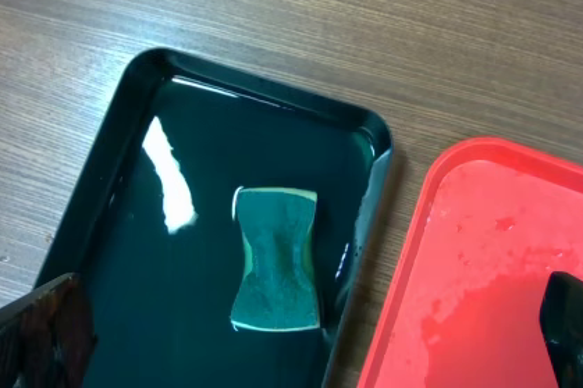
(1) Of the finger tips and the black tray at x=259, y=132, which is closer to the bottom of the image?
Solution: the finger tips
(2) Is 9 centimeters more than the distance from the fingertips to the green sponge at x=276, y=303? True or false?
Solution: false
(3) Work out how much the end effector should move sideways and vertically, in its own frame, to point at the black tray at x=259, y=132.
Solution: 4.3 centimeters left; 6.9 centimeters down
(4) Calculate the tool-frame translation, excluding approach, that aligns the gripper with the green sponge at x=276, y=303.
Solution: 2.5 centimeters left; 14.2 centimeters down
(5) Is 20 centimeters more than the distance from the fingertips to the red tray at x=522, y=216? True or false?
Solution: false
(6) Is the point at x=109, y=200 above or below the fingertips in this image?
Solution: above
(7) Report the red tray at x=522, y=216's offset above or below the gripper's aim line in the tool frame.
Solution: 11.7 centimeters down
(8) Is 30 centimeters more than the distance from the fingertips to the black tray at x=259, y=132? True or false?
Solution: true
